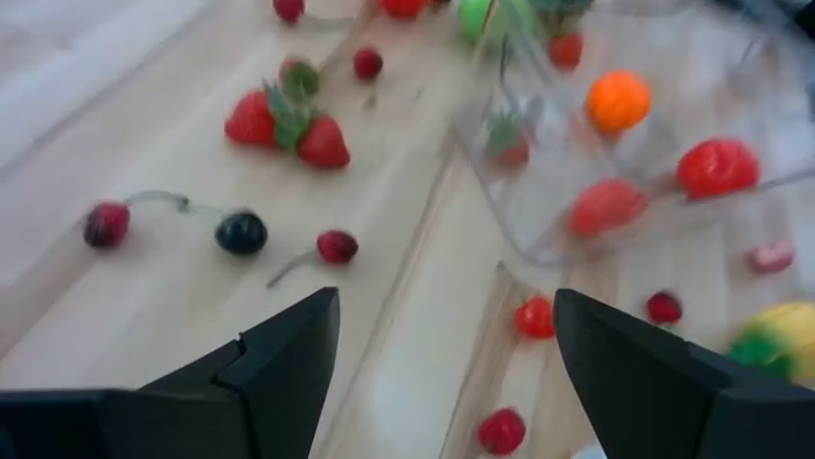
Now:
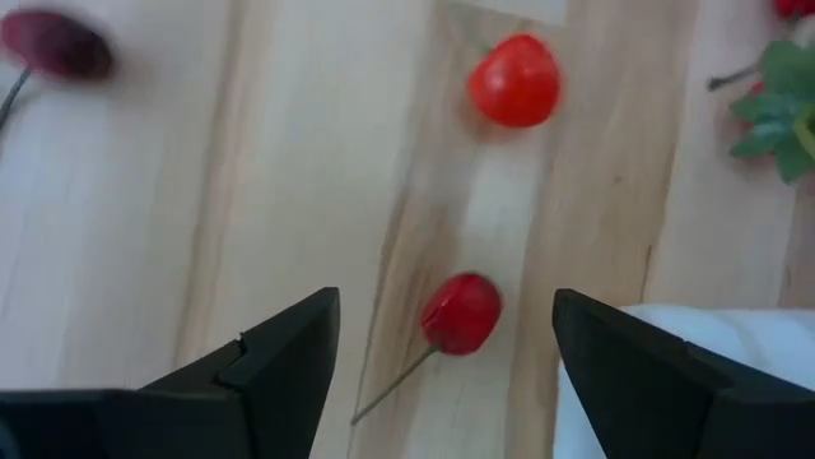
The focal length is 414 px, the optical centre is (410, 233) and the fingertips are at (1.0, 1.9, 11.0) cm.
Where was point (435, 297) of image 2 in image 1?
[484, 424]
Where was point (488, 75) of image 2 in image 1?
[525, 312]
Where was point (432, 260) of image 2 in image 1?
[483, 406]
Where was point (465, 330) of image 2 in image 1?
[501, 445]
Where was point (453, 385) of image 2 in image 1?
out of view
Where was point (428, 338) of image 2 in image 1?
[481, 445]
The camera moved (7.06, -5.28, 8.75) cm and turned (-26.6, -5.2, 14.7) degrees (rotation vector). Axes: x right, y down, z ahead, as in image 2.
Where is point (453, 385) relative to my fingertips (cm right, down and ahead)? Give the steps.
Same point in image 1: out of view, so can't triangulate
Depth ≈ 12.9 cm
Right of the camera = (x − centre x) × depth / focal length = (453 − 410) × 12.9 / 414 = 1.3 cm
Down from the camera = (y − centre y) × depth / focal length = (385 − 233) × 12.9 / 414 = 4.7 cm
Offset = (right, down, depth) − fingertips = (1.3, 4.7, 12.9) − (1.0, 1.9, 11.0) = (0.3, 2.8, 1.9) cm
If I closed now, would that point be between the fingertips? no
